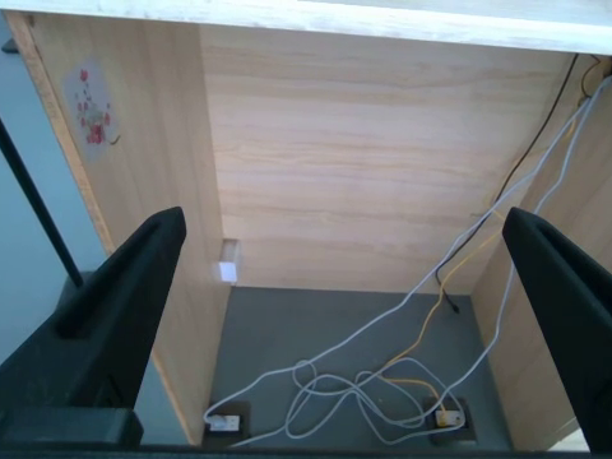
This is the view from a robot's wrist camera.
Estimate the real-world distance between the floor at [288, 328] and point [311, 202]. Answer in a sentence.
The distance is about 35.9 cm.
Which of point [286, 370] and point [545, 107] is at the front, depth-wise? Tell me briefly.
Closer: point [545, 107]
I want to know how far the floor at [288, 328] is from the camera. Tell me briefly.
About 118.0 cm from the camera.
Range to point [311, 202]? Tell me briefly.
Depth: 105.6 cm.
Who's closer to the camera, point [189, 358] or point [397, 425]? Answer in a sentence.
Point [189, 358] is closer.
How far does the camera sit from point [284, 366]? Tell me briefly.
Roughly 111.1 cm.
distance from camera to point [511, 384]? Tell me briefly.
106.0 cm or so.
